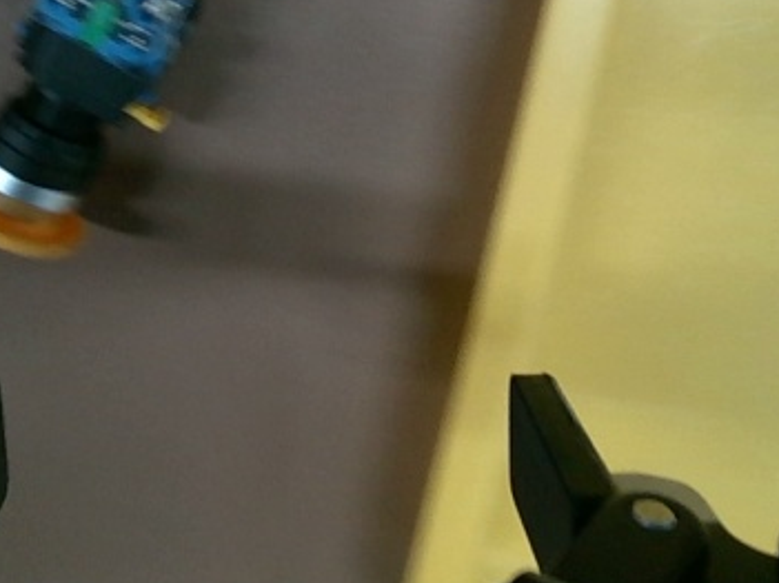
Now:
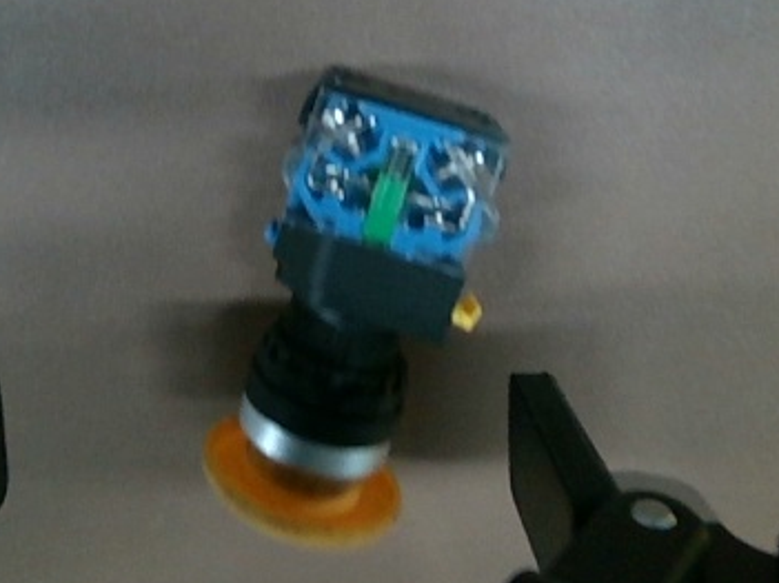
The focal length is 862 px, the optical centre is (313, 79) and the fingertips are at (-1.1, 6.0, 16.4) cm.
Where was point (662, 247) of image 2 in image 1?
[312, 110]
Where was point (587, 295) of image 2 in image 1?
[253, 138]
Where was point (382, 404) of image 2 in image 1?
[74, 164]
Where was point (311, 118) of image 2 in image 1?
out of view
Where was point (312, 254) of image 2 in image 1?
[41, 44]
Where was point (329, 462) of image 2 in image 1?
[28, 194]
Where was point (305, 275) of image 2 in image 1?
[34, 59]
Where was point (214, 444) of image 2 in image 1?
out of view
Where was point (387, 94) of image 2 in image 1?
out of view
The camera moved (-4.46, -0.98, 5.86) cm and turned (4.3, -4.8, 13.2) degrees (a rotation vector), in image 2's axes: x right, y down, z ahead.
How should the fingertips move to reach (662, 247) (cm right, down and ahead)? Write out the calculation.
In image 1: (312, 110)
Lens distortion: small
Corrected for the turn = (312, 110) rotated by (-4.3, 4.8, -13.2) degrees = (399, 166)
Disparity in x = 399 - 662 = -263 px
Pixels from centre = 399 - 313 = 86 px
Depth = (focal length × move right - pixels from centre × move ahead) / disparity = (862 × (-4.46) - 86 × 5.86) / (-263) = (-3844.52 - 503.96) / (-263) = -4348.48 / (-263) = 16.5 cm
Right of the camera = (x - centre x) × depth / focal length = (662 - 313) × 16.5 / 862 = 6.7 cm
Down from the camera = (y - centre y) × depth / focal length = (247 - 79) × 16.5 / 862 = 3.2 cm
From the fingertips = (right, down, depth) - fingertips = (6.7, 3.2, 16.5) - (-1.1, 6.0, 16.4) = (7.8, -2.8, 0.1) cm
Is that point where the fingertips would close? no
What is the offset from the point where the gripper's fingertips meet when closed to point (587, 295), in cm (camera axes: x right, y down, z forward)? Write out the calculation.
In image 1: (253, 138)
Lens distortion: small
Corrected for the turn = (253, 138) rotated by (-4.3, 4.8, -13.2) degrees = (347, 207)
Disparity in x = 347 - 587 = -240 px
Pixels from centre = 347 - 313 = 34 px
Depth = (focal length × move right - pixels from centre × move ahead) / disparity = (862 × (-4.46) - 34 × 5.86) / (-240) = (-3844.52 - 199.24) / (-240) = -4043.76 / (-240) = 16.8 cm
Right of the camera = (x - centre x) × depth / focal length = (587 - 313) × 16.8 / 862 = 5.3 cm
Down from the camera = (y - centre y) × depth / focal length = (295 - 79) × 16.8 / 862 = 4.2 cm
From the fingertips = (right, down, depth) - fingertips = (5.3, 4.2, 16.8) - (-1.1, 6.0, 16.4) = (6.4, -1.8, 0.4) cm
Is that point where the fingertips would close? no
